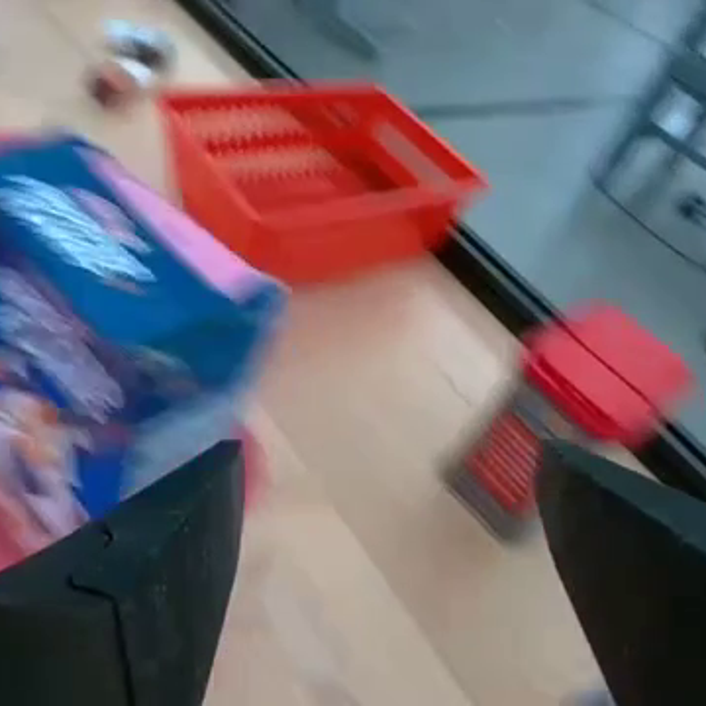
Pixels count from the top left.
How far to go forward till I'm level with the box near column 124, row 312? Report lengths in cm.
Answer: 2.3
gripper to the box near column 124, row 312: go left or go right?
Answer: left
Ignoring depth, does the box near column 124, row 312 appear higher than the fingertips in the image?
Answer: yes
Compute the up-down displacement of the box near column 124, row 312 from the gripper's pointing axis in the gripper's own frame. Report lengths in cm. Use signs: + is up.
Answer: 2.0
